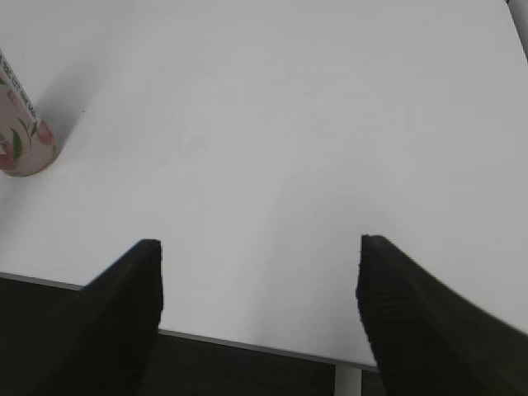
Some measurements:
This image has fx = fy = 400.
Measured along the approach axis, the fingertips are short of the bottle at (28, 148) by 0.27 m.
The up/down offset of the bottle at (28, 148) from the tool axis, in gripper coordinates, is 0.06 m down.
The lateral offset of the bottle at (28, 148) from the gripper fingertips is 0.22 m left.
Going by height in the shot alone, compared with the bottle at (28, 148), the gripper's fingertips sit lower.
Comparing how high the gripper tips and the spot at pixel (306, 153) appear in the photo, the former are lower.
